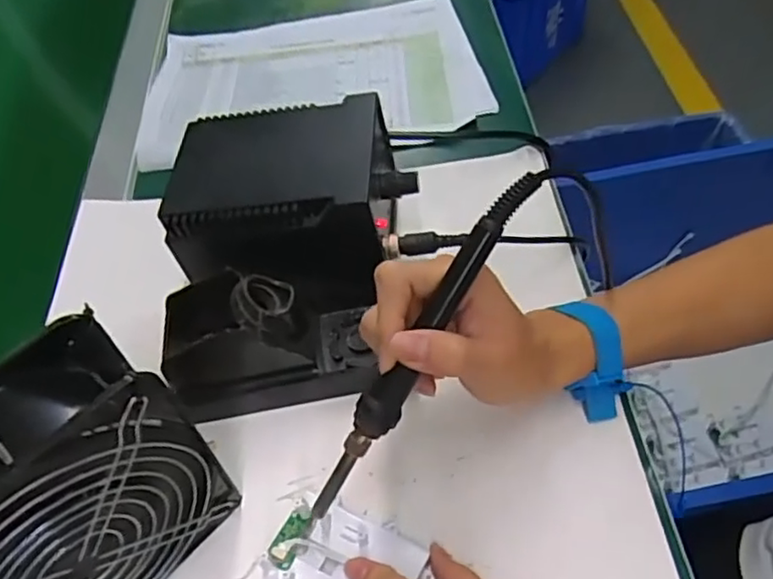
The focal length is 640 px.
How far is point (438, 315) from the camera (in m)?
0.30
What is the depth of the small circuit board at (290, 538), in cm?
34.9
